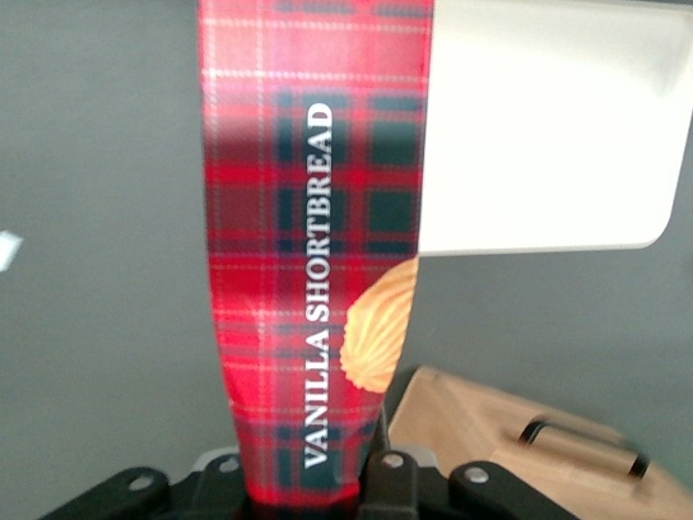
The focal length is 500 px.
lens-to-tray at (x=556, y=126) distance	0.54 m
